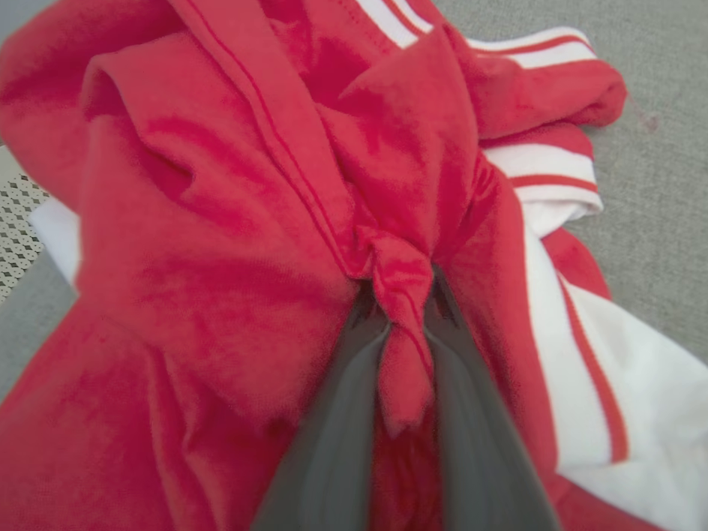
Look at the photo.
Operator: Estimate, in the real 3D scene, the distance from point <629, 37> to point <529, 110>. Use centimeters.
Robot: 7.2cm
Operator: depth from camera for point <670, 222>
Use centimeters.
Robot: 9.7cm
Operator: Does point <347, 184> lie beyond 20cm of the camera? Yes or no?
Robot: no
Operator: Please tell me the depth of point <529, 110> as seen from the camera. Use centimeters.
Robot: 10.9cm
Operator: I'd like to know the distance between point <670, 222> and point <487, 211>. Use centimeters.
Robot: 5.8cm
Operator: What distance separates point <629, 37> from the camera in centimeters?
Robot: 13.0cm
